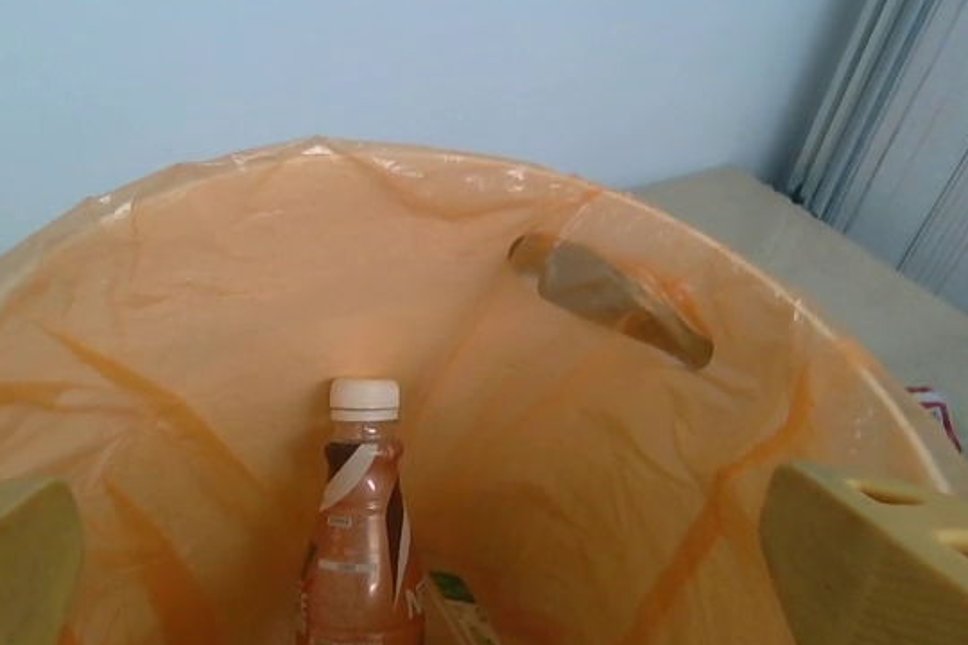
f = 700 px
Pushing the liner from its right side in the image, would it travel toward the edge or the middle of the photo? the edge
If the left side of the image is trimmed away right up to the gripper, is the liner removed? yes
